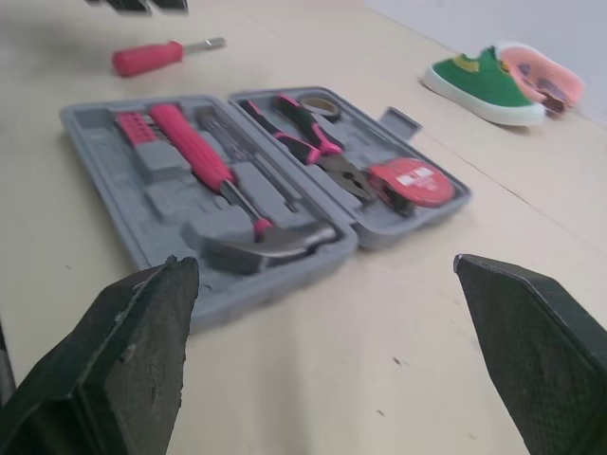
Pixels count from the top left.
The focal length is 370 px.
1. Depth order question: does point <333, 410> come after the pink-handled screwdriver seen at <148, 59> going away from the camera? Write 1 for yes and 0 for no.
0
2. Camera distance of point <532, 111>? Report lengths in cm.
About 49.0 cm.
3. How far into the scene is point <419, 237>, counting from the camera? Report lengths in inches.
About 10.4 in.
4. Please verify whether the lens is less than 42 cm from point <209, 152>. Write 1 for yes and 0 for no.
1
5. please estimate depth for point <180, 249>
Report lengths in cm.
About 19.2 cm.
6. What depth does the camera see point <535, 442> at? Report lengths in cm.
About 6.8 cm.
